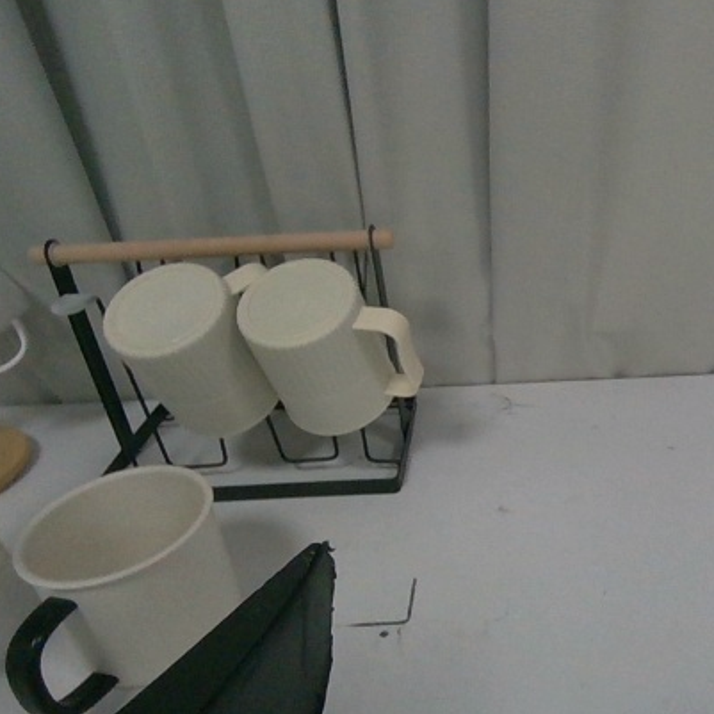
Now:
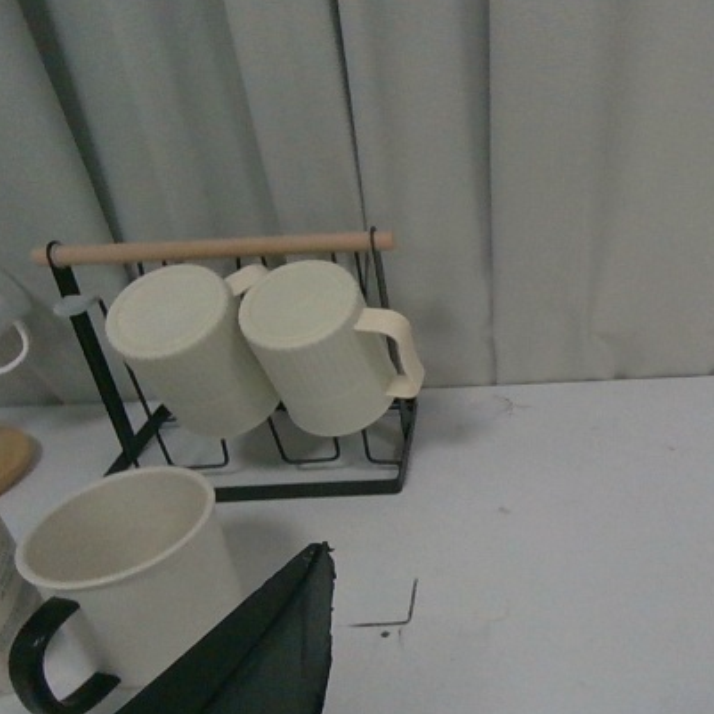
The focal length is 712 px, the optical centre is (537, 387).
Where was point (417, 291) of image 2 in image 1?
[416, 289]
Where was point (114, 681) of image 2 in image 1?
[112, 681]
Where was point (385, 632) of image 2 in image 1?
[384, 632]
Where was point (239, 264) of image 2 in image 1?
[237, 263]
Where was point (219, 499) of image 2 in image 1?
[218, 498]
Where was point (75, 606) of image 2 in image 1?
[73, 606]
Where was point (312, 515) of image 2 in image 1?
[311, 514]
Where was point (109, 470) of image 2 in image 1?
[107, 470]
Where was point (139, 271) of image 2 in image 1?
[137, 270]
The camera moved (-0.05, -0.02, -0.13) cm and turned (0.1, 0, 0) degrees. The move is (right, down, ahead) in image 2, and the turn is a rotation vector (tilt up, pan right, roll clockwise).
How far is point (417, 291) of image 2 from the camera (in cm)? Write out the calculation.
Match in image 1: (416, 289)
Lens distortion: small
With the camera's turn undone = (416, 289) rotated by (-0.1, 0, 0) degrees = (416, 290)
Shift in x = 416 − 417 = -1 px, too small to triangulate
Depth ≈ 58.1 cm
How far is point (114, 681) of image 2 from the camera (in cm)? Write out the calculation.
Match in image 1: (112, 681)
Lens distortion: small
With the camera's turn undone = (112, 681) rotated by (-0.1, 0, 0) degrees = (112, 682)
Shift in x = 112 − 114 = -2 px, too small to triangulate
Depth ≈ 36.6 cm
